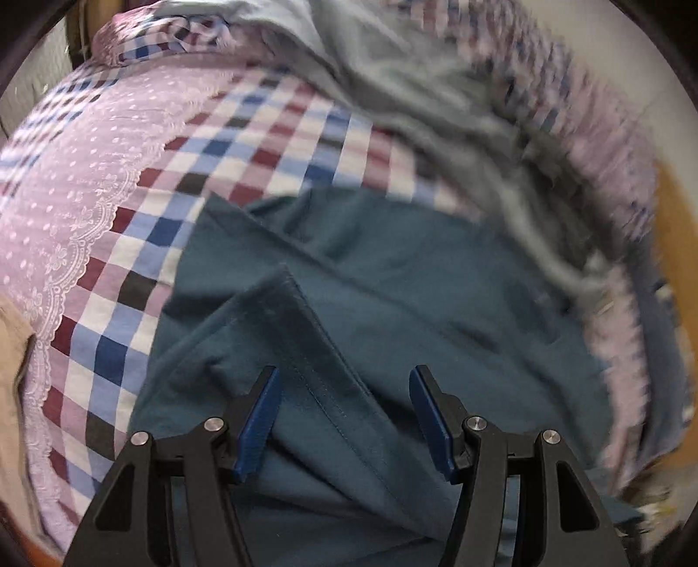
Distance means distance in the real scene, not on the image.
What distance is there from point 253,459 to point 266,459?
4.5 cm

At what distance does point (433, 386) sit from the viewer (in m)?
0.093

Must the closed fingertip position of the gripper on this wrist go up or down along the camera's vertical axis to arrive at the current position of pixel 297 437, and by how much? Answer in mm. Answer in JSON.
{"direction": "down", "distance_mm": 26}

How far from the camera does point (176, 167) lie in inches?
6.88

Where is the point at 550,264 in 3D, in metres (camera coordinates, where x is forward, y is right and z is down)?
(0.234, 0.233, -0.042)

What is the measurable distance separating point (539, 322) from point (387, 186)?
200mm

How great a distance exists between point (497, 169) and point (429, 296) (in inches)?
7.67

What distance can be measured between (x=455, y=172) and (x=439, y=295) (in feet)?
0.476

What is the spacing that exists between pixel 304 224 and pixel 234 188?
67mm

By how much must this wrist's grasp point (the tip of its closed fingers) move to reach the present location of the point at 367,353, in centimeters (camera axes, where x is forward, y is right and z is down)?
(1.4, 1.3, -0.7)

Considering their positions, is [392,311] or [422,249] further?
[422,249]

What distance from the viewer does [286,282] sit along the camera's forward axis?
0.404ft

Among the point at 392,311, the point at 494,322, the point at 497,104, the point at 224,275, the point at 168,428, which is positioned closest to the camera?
the point at 168,428

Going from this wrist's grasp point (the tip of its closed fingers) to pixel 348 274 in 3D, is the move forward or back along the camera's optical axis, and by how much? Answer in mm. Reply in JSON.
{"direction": "forward", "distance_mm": 36}

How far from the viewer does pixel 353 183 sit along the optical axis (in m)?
0.214

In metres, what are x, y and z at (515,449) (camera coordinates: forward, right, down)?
(0.061, 0.053, 0.045)

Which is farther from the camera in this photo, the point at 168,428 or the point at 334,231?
the point at 334,231

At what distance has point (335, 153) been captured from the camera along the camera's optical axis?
22.1cm

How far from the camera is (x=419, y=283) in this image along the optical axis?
184 mm

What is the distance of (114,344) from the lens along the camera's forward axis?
0.114 meters

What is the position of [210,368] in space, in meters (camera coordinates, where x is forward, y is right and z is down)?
(0.113, -0.063, 0.031)

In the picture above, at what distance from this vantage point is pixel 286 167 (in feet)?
0.661

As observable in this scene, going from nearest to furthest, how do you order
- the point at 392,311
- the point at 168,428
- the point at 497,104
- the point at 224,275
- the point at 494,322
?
the point at 168,428
the point at 224,275
the point at 392,311
the point at 494,322
the point at 497,104

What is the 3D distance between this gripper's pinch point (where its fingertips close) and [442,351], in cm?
7.1

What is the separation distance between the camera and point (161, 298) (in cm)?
13.6

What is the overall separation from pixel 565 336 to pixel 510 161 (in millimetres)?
214

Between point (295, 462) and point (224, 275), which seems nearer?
point (295, 462)
